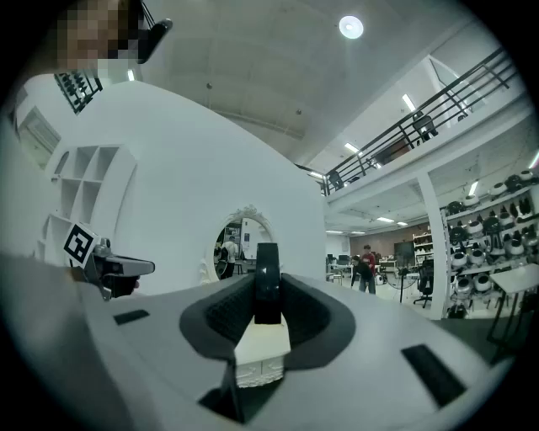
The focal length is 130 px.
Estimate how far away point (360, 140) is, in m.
3.689
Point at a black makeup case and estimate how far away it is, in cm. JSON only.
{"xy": [267, 282], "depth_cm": 10.0}
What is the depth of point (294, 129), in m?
4.179
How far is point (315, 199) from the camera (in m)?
1.346
